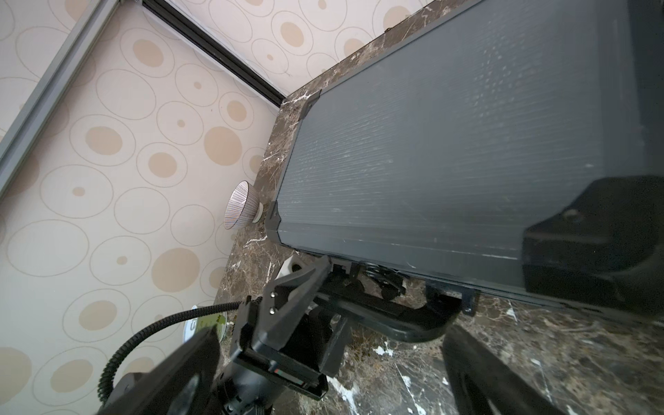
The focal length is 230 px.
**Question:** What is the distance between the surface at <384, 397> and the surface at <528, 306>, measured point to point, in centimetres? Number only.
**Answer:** 15.5

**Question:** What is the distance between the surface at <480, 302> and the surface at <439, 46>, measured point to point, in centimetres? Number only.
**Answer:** 20.6

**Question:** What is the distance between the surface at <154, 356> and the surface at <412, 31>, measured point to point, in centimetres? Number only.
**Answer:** 86.9

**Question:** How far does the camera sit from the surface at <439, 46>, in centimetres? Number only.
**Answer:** 19.2

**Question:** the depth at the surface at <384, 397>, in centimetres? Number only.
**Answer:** 23.2

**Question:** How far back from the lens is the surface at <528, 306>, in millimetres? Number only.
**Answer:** 179

